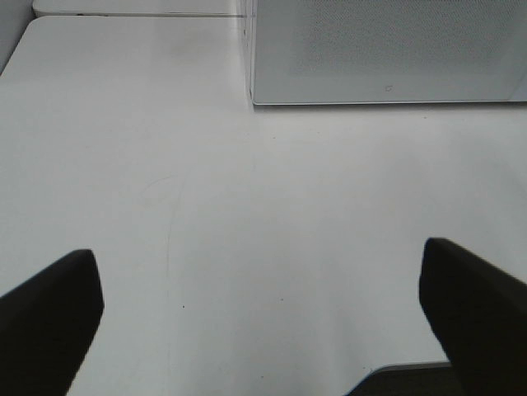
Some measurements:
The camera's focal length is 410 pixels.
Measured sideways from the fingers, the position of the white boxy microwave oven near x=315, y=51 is 2.7 in to the right.
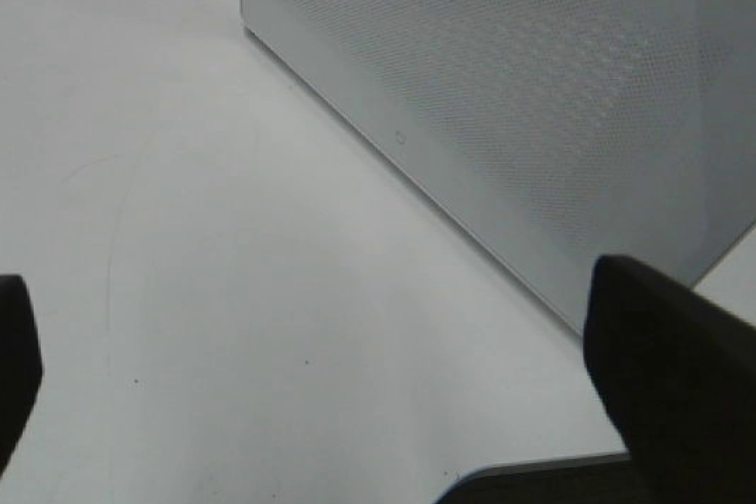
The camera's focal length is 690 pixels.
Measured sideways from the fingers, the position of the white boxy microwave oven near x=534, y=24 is 4.0 in to the right.
